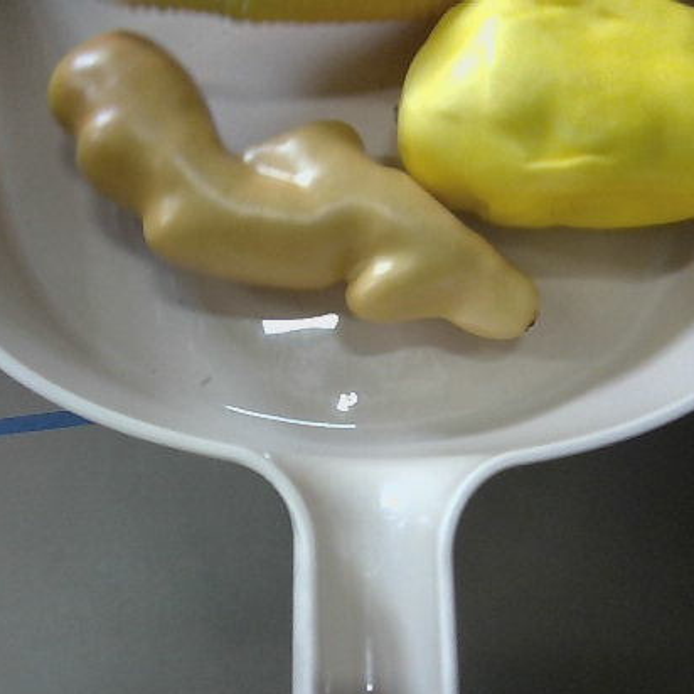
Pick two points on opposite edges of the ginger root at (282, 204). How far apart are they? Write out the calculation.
Actual size ≈ 13.4 cm
Edges: (51, 105), (535, 313)
Apparent size = √((535 - 51)² + (313 - 105)²) = 527 px
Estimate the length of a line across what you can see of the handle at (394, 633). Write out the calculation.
Actual size ≈ 2.7 cm
Edges: (293, 633), (453, 633)
Apparent size = 453 - 293 = 160 px
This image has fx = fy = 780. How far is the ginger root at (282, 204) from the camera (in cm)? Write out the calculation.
Distance = focal length × actual size / apparent size = 780 × 13.4 / 527 = 19.8 cm
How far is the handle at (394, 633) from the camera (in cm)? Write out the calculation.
Distance = focal length × actual size / apparent size = 780 × 2.7 / 160 = 13.2 cm
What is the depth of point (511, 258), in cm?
20.9
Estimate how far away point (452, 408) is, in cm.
19.5
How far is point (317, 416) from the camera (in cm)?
19.6
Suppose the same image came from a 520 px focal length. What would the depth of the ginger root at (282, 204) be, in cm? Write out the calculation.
Distance = focal length × actual size / apparent size = 520 × 13.4 / 527 = 13.2 cm
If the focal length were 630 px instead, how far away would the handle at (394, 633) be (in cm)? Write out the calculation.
Distance = focal length × actual size / apparent size = 630 × 2.7 / 160 = 10.6 cm
